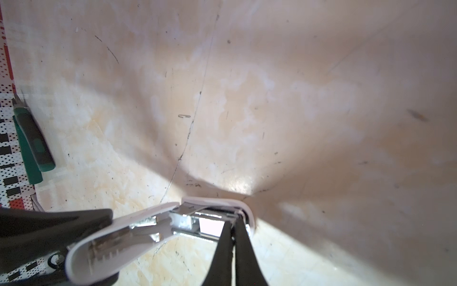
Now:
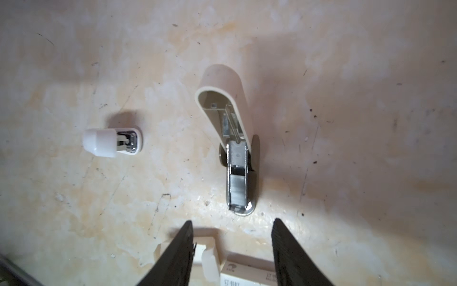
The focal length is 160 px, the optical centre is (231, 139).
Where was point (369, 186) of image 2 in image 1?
out of view
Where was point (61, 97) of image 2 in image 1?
[128, 139]
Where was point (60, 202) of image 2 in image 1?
hidden
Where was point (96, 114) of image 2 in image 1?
[180, 189]
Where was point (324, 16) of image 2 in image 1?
out of view
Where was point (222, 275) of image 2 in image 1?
out of view
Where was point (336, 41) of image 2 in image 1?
out of view
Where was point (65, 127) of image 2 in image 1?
[133, 178]
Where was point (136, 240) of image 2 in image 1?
out of view
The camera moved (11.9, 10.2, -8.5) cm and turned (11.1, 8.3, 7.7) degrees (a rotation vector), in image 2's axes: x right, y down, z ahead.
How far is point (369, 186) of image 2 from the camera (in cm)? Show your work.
Same point in image 1: out of view, so can't triangulate
Depth ≈ 11.2 cm
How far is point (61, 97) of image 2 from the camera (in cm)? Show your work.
Same point in image 1: (128, 139)
Lens distortion: small
With the camera's turn undone = (128, 139) rotated by (-11.1, -8.3, -7.7) degrees = (91, 190)
Parallax in y = 190 - 97 = 93 px
Pixels from centre = 190 - 139 = 51 px
Depth = (focal length · move down - pixels from centre · move ahead) / parallax = (160 · 10.2 - 51 · (-8.5)) / 93 = (1632 - (-433.5)) / 93 = 2065.5 / 93 = 22.2 cm
